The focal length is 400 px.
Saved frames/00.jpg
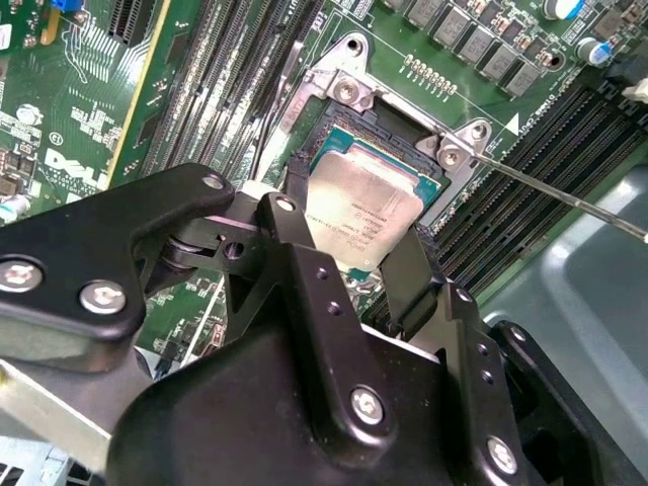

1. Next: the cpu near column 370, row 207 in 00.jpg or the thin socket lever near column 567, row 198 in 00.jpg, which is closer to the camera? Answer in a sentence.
Between the cpu near column 370, row 207 in 00.jpg and the thin socket lever near column 567, row 198 in 00.jpg, the one that comes first in depth is the thin socket lever.
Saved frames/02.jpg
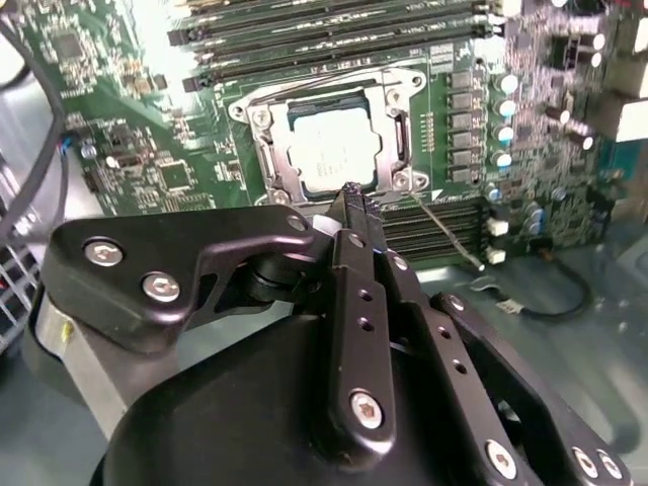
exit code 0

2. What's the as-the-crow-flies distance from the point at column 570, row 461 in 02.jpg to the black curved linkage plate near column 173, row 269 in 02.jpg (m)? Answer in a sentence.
Taking depth into account, the point at column 570, row 461 in 02.jpg and the black curved linkage plate near column 173, row 269 in 02.jpg are 0.083 metres apart.
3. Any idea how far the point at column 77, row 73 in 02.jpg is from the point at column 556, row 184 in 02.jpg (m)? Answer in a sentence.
Measured point to point, the point at column 77, row 73 in 02.jpg and the point at column 556, row 184 in 02.jpg are 0.270 metres apart.
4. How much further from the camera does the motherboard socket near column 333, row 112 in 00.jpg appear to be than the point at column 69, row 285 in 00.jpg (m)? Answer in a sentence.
The front-to-back separation from the point at column 69, row 285 in 00.jpg back to the motherboard socket near column 333, row 112 in 00.jpg is 0.085 metres.
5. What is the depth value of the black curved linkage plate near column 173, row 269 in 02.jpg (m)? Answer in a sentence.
The black curved linkage plate near column 173, row 269 in 02.jpg lies at roughly 0.076 metres from the camera.
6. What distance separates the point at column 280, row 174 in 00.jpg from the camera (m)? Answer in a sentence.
The point at column 280, row 174 in 00.jpg sits 0.159 metres from the camera.
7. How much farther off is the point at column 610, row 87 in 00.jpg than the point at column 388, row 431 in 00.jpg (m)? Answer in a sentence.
The depth offset of the point at column 610, row 87 in 00.jpg relative to the point at column 388, row 431 in 00.jpg is 0.067 metres.
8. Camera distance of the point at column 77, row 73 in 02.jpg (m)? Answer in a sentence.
Measured from the camera, the point at column 77, row 73 in 02.jpg is 0.201 metres away.
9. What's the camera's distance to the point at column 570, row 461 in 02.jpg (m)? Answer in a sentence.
From where the picture was taken, the point at column 570, row 461 in 02.jpg is about 0.075 metres away.
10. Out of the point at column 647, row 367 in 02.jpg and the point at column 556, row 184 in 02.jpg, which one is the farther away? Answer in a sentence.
Comparing the point at column 556, row 184 in 02.jpg and the point at column 647, row 367 in 02.jpg, the more distant object is the point at column 556, row 184 in 02.jpg.
